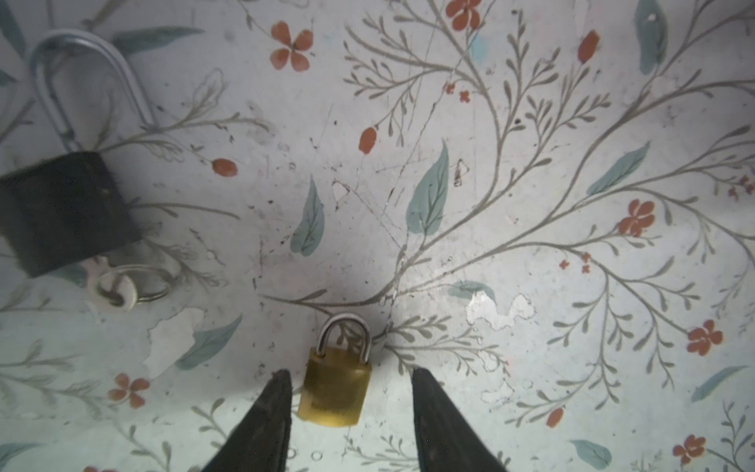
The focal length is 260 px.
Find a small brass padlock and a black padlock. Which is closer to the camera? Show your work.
Small brass padlock: at (336, 387), depth ≈ 9.9 cm
Black padlock: at (66, 209), depth ≈ 7.8 cm
Depths: 7.8 < 9.9
Closer: black padlock
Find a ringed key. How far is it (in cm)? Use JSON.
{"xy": [113, 290], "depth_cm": 8.8}
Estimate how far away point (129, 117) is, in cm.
8.4
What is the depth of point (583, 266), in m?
0.110
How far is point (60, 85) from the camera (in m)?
0.080
